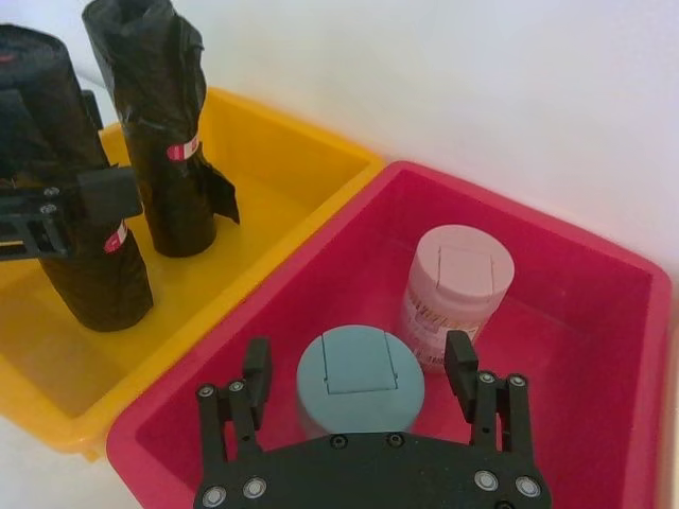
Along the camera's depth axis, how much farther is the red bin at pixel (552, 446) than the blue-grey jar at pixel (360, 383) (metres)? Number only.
0.068
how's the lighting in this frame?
The scene is brightly lit, with the pale wall behind the bins looking washed out.
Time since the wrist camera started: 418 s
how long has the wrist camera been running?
The wrist camera has been running for 418 s.
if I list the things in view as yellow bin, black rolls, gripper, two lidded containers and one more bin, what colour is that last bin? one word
Red
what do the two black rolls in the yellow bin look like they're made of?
They look like thin black plastic film.
